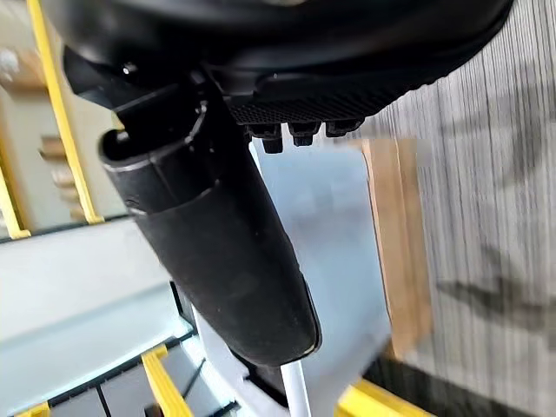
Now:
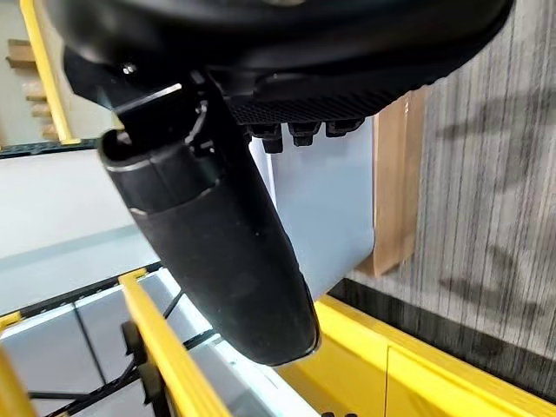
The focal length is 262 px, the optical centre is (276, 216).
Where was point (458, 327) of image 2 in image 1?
[488, 403]
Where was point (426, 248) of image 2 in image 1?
[444, 319]
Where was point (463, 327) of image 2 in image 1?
[493, 402]
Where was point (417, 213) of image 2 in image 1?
[428, 284]
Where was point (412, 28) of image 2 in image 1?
on the gripper
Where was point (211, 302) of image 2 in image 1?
on the gripper
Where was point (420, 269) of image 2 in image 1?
[441, 341]
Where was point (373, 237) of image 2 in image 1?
[388, 320]
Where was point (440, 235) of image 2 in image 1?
[455, 307]
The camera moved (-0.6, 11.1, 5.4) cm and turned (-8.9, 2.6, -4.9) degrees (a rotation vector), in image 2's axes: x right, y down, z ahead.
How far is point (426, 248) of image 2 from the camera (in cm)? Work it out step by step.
Same point in image 1: (444, 319)
Lens distortion: small
Without the rotation = (444, 319) rotated by (8.9, -2.6, 4.9) degrees = (413, 285)
Shift in y = 285 − 248 = 37 px
Pixels from centre = 285 − 216 = 69 px
Depth = (focal length × move down − pixels from centre × move ahead) ÷ shift = (262 × 11.1 − 69 × 5.4) ÷ 37 = (2908.2 − 372.6) ÷ 37 = 2535.6 ÷ 37 = 68.5 cm
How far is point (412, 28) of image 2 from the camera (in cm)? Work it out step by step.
Same point in image 1: it moves with the camera, so can't triangulate
Depth ≈ 4.3 cm
